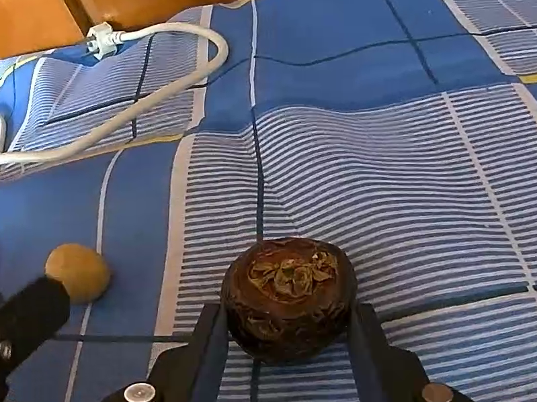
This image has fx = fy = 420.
<question>Of the small yellow fruit seen at (85, 274) or the dark wrinkled fruit seen at (286, 292), which one would someone be wrong to call the one on the left in this photo?</question>
<answer>The dark wrinkled fruit</answer>
<question>If you're looking at the small yellow fruit seen at (85, 274) in the image and want to look at the dark wrinkled fruit seen at (286, 292) next, which way do you shift your gaze, left or right?</question>
<answer>Right</answer>
